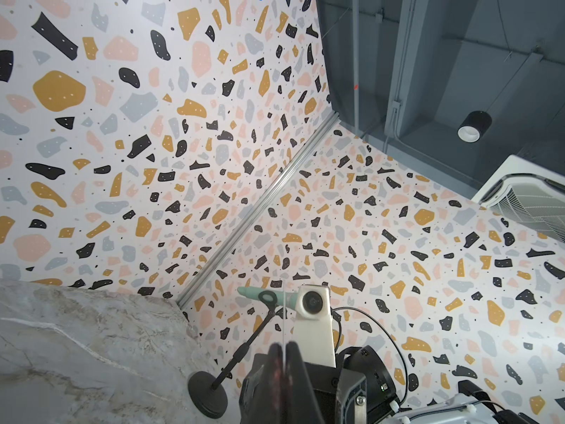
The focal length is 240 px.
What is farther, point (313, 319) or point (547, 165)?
point (547, 165)

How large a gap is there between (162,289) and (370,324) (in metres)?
0.686

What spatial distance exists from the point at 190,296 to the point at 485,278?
974 mm

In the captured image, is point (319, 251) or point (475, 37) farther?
point (475, 37)

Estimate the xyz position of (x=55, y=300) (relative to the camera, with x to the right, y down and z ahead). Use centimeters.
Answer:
(-46.4, 16.9, 48.1)

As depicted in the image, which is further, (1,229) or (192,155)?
(192,155)

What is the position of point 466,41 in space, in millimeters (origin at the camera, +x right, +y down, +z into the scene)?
(1403, -1212, 1886)

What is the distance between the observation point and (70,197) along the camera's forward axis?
18.71 inches

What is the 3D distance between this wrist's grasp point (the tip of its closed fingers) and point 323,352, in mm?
171

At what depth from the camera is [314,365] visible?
225mm

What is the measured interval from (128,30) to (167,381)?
0.650 metres

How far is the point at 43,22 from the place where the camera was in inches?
13.66

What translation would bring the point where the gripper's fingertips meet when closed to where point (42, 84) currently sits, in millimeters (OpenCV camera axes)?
(-364, -236, 282)

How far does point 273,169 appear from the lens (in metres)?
0.897

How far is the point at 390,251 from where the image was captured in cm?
79.7

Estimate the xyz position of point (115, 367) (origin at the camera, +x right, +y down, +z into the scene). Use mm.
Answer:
(-329, 285, 458)

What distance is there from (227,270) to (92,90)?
647mm

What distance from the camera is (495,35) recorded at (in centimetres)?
173.6

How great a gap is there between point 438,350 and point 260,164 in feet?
2.466

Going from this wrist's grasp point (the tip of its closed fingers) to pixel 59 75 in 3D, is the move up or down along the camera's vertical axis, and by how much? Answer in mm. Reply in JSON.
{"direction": "up", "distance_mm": 253}

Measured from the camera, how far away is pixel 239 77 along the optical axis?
605 millimetres

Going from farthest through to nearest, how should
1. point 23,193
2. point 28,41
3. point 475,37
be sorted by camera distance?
point 475,37, point 23,193, point 28,41

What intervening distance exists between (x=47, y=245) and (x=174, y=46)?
1.481 feet

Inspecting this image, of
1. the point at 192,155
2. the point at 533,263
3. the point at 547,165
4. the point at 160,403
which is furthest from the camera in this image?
the point at 547,165

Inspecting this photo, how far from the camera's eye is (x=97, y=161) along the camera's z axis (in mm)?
477

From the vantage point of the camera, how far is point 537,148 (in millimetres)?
1774

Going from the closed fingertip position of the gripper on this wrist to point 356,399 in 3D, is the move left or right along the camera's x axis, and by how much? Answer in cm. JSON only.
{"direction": "right", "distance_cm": 6.3}
